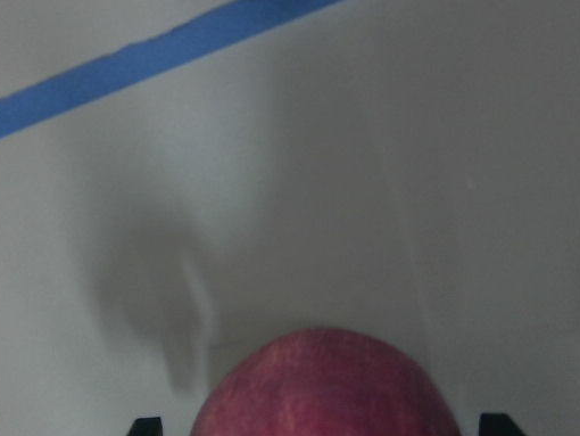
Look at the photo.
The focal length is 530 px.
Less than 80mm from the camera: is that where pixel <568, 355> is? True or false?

False

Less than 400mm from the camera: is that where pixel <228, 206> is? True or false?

True

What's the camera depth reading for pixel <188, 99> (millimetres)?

~140mm

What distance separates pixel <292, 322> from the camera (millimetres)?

~154mm

